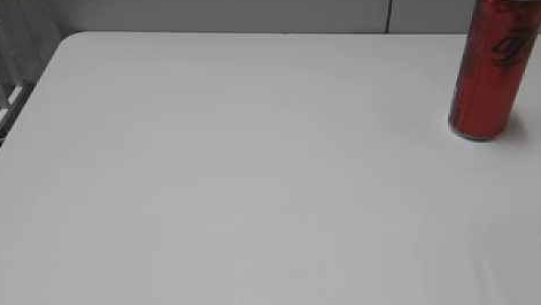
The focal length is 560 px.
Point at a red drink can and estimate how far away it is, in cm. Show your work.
Pixel: (497, 56)
Edge pixels: (465, 47), (527, 62)
Size in the image = sqrt((527 - 465)^2 + (62 - 47)^2) = 64 px
Real size: about 5.7 cm
Distance from the camera = focal length * real size / size in the image = 560 * 5.7 / 64 = 49.9 cm
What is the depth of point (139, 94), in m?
0.641
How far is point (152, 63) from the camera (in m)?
0.684
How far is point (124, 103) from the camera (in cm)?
63.2
